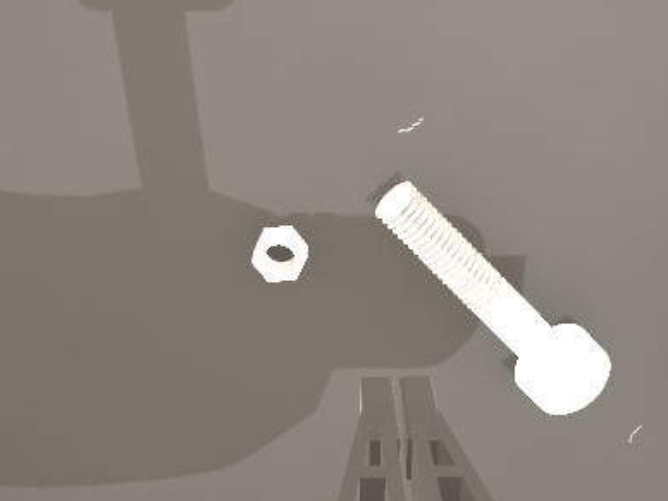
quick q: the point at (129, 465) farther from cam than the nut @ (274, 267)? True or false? true
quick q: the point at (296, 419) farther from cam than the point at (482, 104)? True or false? true
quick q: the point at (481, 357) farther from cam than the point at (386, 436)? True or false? true
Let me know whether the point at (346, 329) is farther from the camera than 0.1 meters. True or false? true
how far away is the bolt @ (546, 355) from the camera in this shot The camera is 0.206 meters from the bolt @ (546, 355).
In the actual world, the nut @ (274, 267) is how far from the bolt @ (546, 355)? It comes to 0.074 meters.
